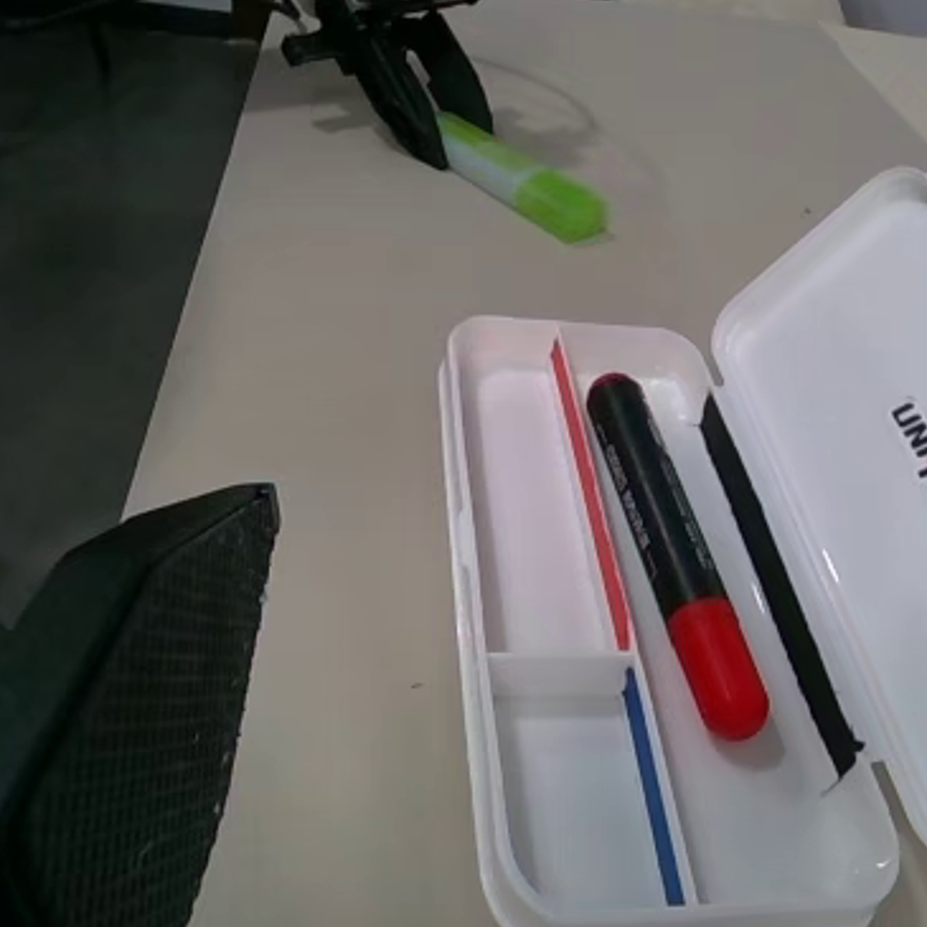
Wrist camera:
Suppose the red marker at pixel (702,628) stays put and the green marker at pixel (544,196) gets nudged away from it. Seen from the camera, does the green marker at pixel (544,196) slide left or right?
left
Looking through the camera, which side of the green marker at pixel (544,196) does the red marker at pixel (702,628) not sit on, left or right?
left
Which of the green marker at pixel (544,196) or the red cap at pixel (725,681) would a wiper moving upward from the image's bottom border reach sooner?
the red cap
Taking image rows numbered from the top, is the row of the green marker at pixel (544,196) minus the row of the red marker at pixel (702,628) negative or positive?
negative
